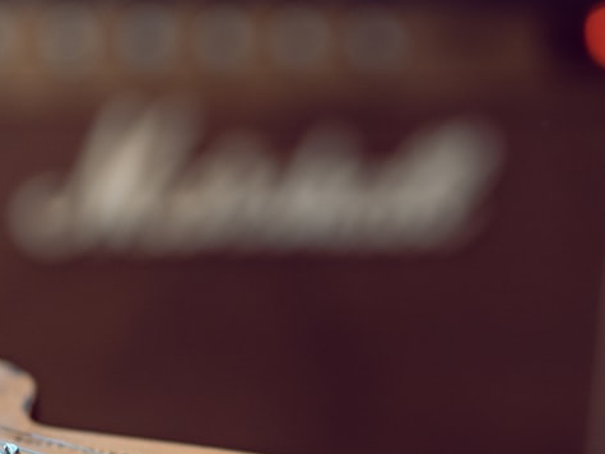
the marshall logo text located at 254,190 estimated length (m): 0.23
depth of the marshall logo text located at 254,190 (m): 0.88
